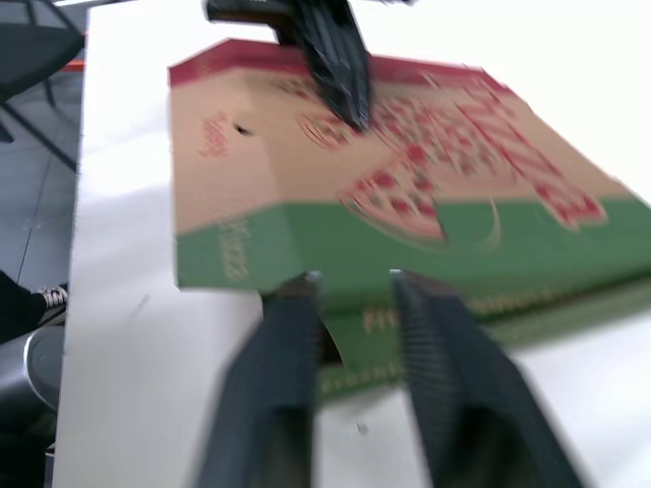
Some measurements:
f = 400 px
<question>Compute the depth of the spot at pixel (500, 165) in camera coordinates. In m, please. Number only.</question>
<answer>0.235</answer>
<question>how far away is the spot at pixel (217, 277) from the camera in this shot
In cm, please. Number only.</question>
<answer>14.5</answer>
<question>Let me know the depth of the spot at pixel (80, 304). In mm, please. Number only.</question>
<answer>262</answer>
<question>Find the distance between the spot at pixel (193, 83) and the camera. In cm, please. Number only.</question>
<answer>22.5</answer>
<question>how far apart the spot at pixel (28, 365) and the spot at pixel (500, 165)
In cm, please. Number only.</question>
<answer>40.3</answer>
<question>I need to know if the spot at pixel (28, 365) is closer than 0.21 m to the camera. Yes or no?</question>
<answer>No</answer>
